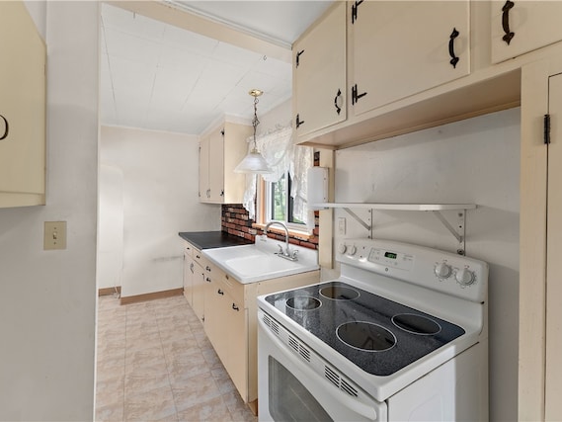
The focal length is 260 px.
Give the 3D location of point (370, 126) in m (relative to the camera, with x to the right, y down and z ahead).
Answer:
(0.45, -0.42, 1.30)

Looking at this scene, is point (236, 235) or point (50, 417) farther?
point (236, 235)

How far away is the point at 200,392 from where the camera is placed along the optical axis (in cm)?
193

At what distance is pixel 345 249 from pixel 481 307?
71 cm

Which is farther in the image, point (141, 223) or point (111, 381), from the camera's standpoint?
point (141, 223)

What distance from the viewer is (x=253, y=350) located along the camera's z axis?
66.5 inches

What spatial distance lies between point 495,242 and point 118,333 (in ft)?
10.9

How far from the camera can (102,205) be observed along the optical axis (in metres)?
3.67

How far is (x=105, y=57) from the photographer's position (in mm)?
1776

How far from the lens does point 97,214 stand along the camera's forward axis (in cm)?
123

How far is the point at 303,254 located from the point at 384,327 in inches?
40.3

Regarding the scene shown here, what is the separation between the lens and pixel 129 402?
72.4 inches

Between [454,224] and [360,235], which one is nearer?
[454,224]

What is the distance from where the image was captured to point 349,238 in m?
1.67

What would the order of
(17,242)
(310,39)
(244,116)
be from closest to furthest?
(17,242) → (310,39) → (244,116)

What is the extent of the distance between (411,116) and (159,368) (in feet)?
8.49

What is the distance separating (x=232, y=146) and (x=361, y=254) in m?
2.03

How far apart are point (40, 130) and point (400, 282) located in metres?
1.75

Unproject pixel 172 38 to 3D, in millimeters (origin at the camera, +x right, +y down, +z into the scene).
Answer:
(-651, -1039, 1567)

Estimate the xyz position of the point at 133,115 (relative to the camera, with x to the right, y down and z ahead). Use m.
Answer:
(-1.68, -1.10, 2.99)

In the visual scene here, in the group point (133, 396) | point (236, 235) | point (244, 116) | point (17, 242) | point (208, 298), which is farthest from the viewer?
point (236, 235)

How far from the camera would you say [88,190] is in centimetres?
121

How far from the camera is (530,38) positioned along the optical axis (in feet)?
2.19
